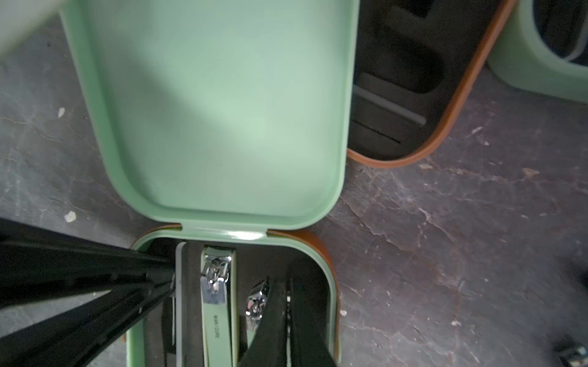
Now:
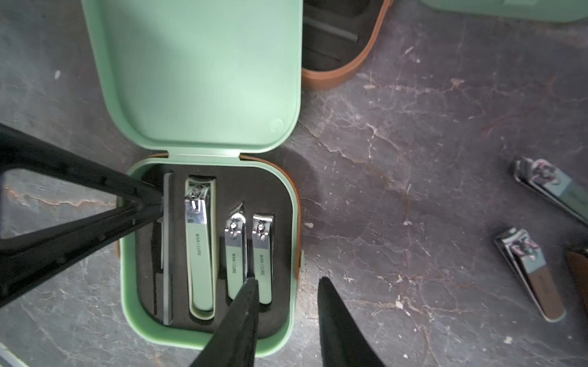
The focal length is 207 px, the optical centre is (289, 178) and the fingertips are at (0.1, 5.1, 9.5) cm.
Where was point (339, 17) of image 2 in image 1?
[403, 92]
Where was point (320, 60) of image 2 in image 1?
[375, 138]
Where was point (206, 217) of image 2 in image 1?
[226, 295]
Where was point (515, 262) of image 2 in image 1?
out of view
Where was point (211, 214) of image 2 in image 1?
[231, 290]
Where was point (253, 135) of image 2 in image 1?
[285, 209]
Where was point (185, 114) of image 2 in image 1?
[203, 181]
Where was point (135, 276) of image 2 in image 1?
[143, 356]
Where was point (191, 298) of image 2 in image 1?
out of view
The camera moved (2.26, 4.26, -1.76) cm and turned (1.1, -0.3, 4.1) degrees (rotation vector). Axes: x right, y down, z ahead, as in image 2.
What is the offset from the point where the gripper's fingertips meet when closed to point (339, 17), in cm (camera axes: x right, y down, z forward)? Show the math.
Same point in image 1: (403, 92)
Lens distortion: small, but non-square pixels can throw off triangulation
Depth by eye ≈ 11.0 cm
Right of the camera ≈ 2.7 cm
Down from the camera ≈ -8.0 cm
From the fingertips = (right, down, depth) − fingertips = (2.7, -8.0, 11.0) − (0.1, 5.1, 9.5) = (2.6, -13.1, 1.5) cm
Between the fingers? no
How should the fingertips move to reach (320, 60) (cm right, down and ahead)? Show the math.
Same point in image 1: (375, 138)
Lens distortion: small
Without the rotation = (375, 138) rotated by (-1.1, 0.3, -4.1) degrees = (373, 136)
Shift in y = 136 − 60 = 76 px
Pixels from centre = 136 − 178 = -42 px
Depth = (focal length × move down − pixels from centre × move ahead) ÷ shift = (207 × 4.26 − (-42) × (-1.76)) ÷ 76 = (881.82 − 73.92) ÷ 76 = 807.9 ÷ 76 = 10.6 cm
Right of the camera ≈ 1.6 cm
Down from the camera ≈ -5.7 cm
From the fingertips = (right, down, depth) − fingertips = (1.6, -5.7, 10.6) − (0.1, 5.1, 9.5) = (1.5, -10.8, 1.1) cm
Between the fingers? no
